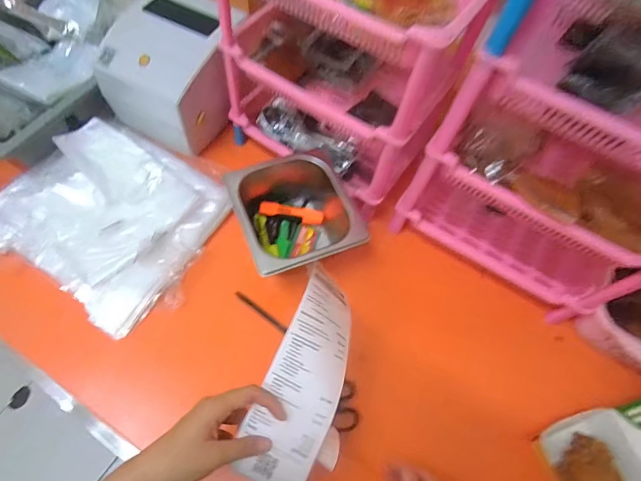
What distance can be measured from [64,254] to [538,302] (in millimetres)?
720

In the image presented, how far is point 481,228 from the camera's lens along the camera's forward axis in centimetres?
67.5

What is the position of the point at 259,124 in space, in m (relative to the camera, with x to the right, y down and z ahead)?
(-0.105, -0.195, 0.648)

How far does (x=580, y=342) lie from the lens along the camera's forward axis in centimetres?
59.0

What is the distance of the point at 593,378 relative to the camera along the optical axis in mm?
571

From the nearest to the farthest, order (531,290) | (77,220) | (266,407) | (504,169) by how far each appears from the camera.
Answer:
(266,407) → (504,169) → (77,220) → (531,290)

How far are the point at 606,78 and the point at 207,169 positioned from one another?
0.561 m

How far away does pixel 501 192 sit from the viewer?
508 millimetres

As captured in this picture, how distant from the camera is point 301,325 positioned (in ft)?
1.306

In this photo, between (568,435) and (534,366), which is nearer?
(568,435)

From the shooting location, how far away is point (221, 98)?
0.628m

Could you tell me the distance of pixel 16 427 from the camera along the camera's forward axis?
127.1 centimetres

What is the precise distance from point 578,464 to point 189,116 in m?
0.718

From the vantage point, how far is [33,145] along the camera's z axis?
593mm

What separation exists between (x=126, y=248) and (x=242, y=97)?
1.046ft

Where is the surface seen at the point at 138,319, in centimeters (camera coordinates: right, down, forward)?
(-26.5, 11.5, 54.5)

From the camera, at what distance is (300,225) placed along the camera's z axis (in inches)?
24.91

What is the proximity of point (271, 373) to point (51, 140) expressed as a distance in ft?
1.736

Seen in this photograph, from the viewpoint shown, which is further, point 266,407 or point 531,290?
point 531,290

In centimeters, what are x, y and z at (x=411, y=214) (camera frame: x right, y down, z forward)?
(14.0, -4.0, 61.6)

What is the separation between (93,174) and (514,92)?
0.605 metres

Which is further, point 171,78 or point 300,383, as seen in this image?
point 171,78

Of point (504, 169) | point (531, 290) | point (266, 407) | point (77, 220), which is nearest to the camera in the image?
point (266, 407)
